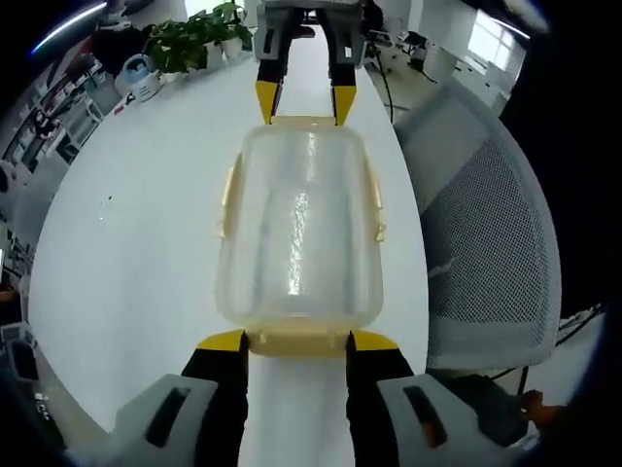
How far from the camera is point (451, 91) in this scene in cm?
21.9

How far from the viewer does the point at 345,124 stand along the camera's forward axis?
1.138ft

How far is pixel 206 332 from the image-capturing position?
0.208 metres

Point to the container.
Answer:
[297,233]

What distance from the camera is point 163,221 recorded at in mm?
270

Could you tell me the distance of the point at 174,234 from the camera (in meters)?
0.260

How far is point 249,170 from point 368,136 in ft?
0.862

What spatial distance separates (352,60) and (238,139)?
0.262m

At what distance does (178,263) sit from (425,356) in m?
0.345

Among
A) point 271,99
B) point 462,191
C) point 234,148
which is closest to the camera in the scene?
point 271,99

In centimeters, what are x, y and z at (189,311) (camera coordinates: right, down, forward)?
(-14.8, 9.7, 21.7)

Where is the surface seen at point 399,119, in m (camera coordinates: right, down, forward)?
(0.193, -0.238, 0.342)

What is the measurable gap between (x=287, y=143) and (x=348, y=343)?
16.6 centimetres

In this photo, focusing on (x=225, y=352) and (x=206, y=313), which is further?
(x=206, y=313)

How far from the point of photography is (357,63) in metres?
0.134

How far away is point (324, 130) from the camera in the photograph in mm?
176

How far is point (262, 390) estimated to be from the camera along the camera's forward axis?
0.181 m

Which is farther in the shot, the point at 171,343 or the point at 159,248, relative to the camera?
the point at 159,248
